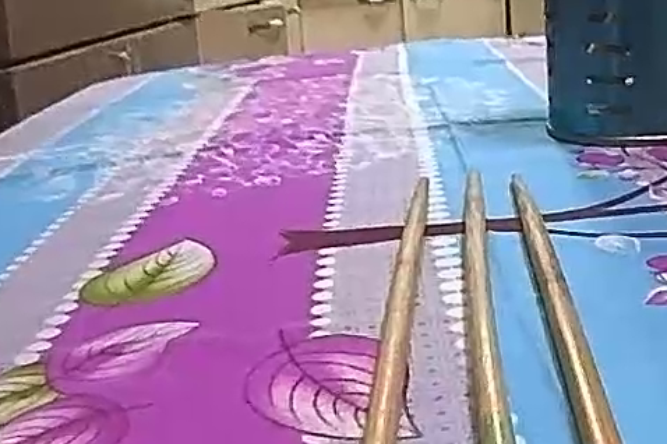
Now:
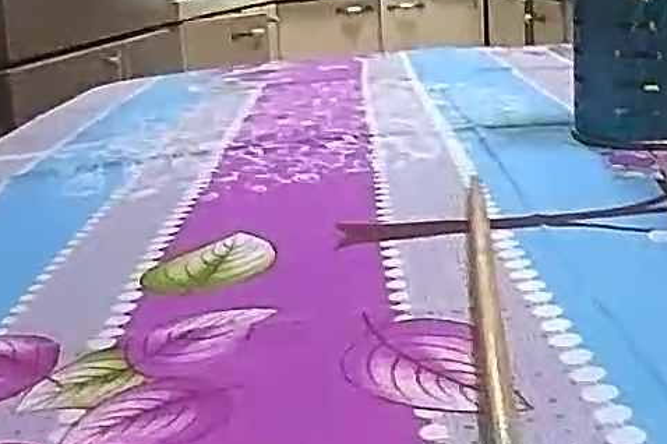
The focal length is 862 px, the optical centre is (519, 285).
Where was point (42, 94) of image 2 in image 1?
[43, 92]
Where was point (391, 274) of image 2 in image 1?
[320, 285]
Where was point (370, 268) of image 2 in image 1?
[302, 279]
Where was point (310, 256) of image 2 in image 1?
[247, 265]
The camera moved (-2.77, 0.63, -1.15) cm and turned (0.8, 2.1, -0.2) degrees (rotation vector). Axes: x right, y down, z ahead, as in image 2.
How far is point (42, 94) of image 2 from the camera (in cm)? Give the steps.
In image 1: (43, 92)
Lens distortion: too large to triangulate
Depth ≈ 84.5 cm
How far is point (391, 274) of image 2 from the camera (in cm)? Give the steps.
In image 1: (320, 285)
Lens distortion: small
Corrected for the turn = (320, 285) rotated by (-0.8, -2.1, 0.2) degrees = (286, 296)
Parallax in x = 286 - 391 = -105 px
Pixels from centre = 286 - 519 = -233 px
Depth = (focal length × move right - pixels from centre × move ahead) / parallax = (862 × (-2.77) - (-233) × (-1.15)) / (-105) = (-2387.74 - 267.95) / (-105) = -2655.69 / (-105) = 25.3 cm
